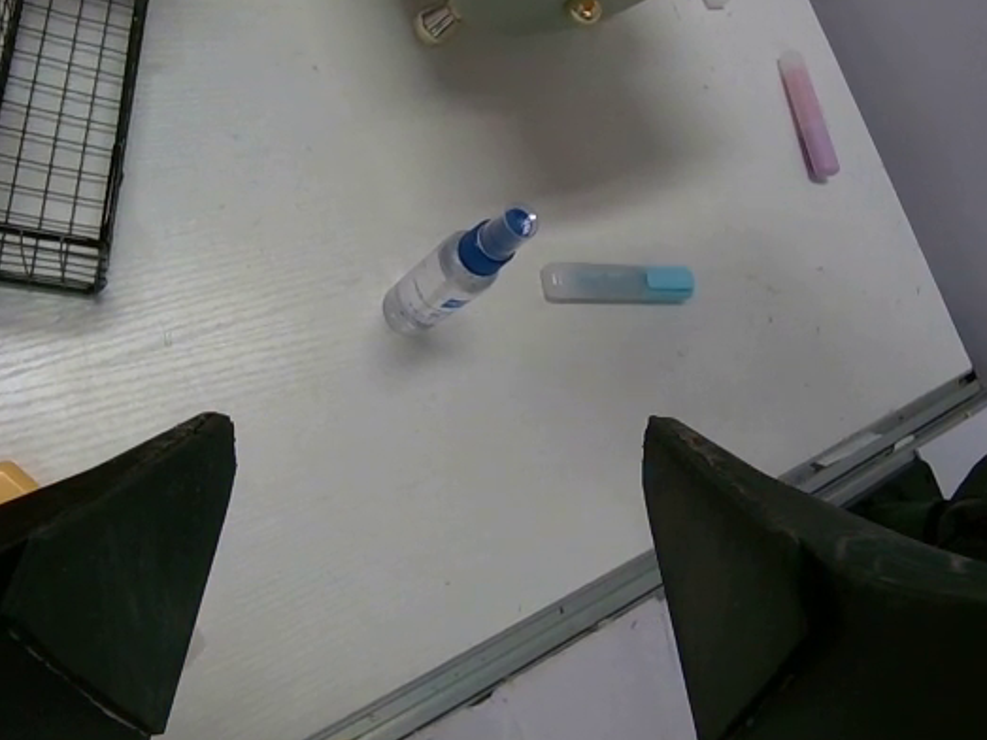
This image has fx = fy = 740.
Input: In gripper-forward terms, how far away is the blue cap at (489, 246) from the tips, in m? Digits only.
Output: 0.161
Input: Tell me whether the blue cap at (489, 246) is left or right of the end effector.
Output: right
